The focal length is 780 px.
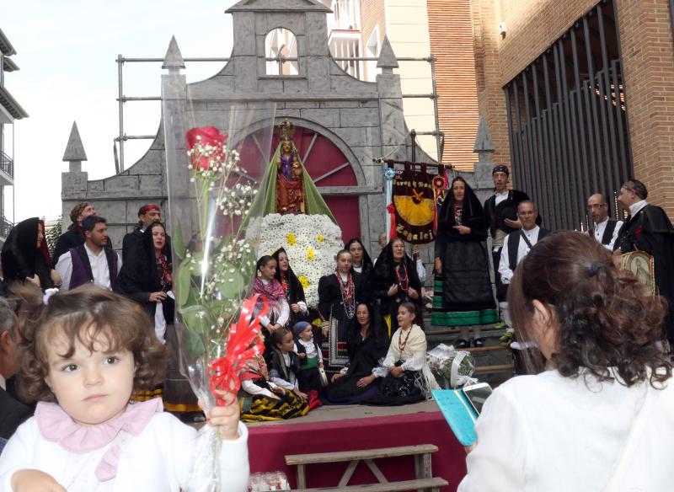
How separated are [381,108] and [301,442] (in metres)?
7.97

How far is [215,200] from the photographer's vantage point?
238 cm

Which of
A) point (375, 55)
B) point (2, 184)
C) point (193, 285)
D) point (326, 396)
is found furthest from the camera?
point (2, 184)

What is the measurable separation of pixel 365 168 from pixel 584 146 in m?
3.30

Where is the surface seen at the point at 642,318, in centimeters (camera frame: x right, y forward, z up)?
(64, 163, -15)

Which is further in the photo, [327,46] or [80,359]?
[327,46]

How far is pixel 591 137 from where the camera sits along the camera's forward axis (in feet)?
37.4

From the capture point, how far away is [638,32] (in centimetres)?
1031

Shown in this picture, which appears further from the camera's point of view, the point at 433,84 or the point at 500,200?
the point at 433,84

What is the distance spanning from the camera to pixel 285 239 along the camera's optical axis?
34.1 feet

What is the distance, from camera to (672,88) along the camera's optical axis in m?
10.1

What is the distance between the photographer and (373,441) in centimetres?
546

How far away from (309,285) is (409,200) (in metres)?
1.82

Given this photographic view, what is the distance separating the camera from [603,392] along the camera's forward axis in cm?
162

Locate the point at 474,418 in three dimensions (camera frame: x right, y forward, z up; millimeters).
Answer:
(360, 2043, -450)

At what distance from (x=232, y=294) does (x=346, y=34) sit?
2195cm

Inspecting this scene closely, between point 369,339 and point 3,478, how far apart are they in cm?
650

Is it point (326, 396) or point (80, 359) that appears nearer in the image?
point (80, 359)

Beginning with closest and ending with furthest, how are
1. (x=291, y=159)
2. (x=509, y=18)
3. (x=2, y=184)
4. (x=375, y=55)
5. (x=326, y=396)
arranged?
(x=326, y=396) → (x=291, y=159) → (x=509, y=18) → (x=375, y=55) → (x=2, y=184)

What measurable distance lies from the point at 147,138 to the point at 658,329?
11.2m

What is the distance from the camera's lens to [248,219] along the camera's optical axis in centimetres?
243

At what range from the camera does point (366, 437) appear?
5457mm

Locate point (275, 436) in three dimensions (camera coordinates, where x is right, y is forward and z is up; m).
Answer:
(-0.41, 5.30, -1.29)
